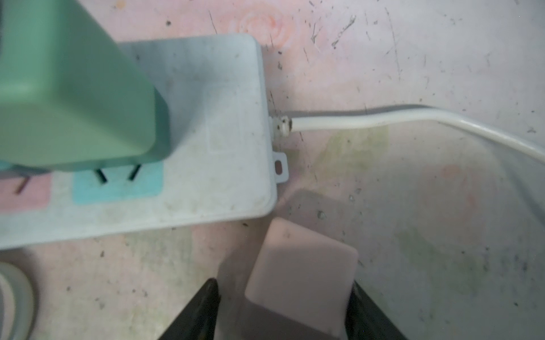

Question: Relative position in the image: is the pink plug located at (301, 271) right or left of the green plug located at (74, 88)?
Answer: Right

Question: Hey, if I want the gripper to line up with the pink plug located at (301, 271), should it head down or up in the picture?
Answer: Up

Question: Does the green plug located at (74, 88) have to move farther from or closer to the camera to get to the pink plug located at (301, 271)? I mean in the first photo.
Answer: Farther

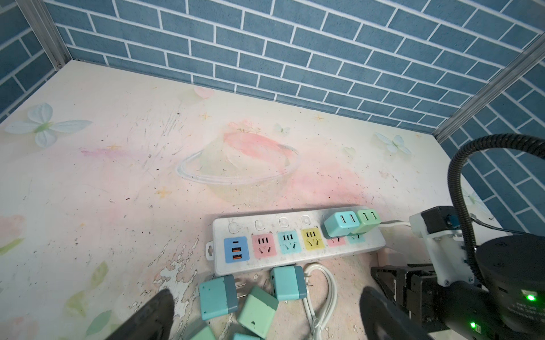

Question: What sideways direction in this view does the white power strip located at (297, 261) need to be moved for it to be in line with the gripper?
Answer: Left

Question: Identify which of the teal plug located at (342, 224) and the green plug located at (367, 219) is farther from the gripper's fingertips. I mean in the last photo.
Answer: The green plug

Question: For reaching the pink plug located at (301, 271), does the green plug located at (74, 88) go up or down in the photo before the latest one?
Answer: Down

